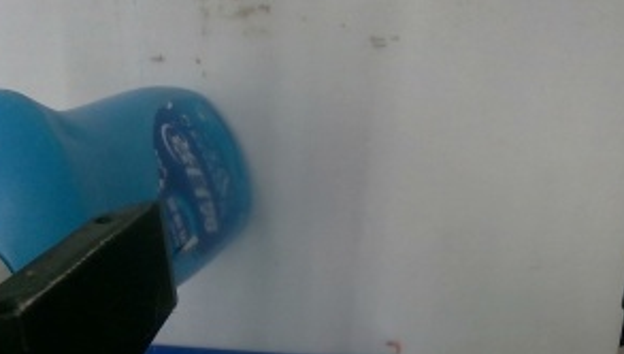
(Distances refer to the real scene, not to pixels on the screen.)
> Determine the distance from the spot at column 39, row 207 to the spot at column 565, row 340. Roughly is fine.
Somewhere around 293 millimeters.
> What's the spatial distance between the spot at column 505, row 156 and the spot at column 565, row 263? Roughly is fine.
They're about 78 millimeters apart.
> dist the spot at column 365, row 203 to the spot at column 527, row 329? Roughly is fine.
Approximately 132 millimeters.
